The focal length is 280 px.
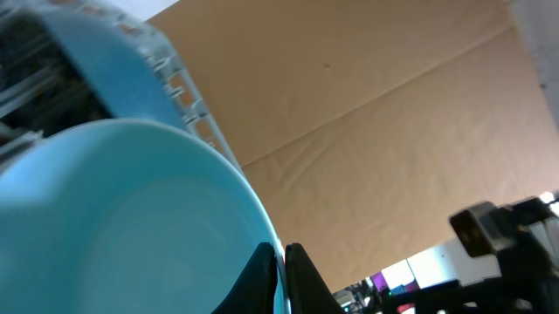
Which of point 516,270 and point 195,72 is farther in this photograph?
point 195,72

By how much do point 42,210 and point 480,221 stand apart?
295 mm

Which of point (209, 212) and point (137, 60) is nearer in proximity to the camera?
point (209, 212)

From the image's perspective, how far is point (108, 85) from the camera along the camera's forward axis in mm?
206

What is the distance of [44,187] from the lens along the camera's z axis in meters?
0.115

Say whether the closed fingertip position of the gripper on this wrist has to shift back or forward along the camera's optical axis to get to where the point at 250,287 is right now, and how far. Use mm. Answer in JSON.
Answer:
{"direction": "back", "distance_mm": 32}

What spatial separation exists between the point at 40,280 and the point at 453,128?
0.742 metres

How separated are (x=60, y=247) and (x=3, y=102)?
6.85 inches

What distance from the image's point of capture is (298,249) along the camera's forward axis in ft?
0.285

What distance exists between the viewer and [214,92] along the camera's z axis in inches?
26.74

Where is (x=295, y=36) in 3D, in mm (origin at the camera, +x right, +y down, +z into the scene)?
(32, -274, 638)

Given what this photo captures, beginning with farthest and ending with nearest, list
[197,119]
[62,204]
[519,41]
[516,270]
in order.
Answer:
[519,41], [197,119], [516,270], [62,204]

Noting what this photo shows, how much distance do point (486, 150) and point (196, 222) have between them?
0.741 meters

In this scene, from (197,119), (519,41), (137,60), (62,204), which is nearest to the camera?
(62,204)

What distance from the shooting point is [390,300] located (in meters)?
0.262

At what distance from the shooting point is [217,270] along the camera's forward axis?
12.6cm

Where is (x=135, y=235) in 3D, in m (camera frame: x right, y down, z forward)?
(-0.070, 0.038, 0.136)

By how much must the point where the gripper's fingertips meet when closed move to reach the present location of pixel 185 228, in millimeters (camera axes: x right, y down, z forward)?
(-45, 0, 39)

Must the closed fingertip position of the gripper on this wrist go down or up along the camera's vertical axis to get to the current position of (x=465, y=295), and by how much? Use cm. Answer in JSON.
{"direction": "down", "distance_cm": 6.6}

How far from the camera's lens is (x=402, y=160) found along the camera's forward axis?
678 millimetres

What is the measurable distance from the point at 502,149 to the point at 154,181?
0.777 metres

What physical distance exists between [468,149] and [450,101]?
12.3 centimetres

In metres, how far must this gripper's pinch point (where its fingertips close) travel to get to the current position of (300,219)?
0.650

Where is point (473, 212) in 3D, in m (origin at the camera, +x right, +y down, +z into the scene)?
(0.165, 0.047, 0.242)

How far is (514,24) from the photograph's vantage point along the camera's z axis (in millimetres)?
604

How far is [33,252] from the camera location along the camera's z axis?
119mm
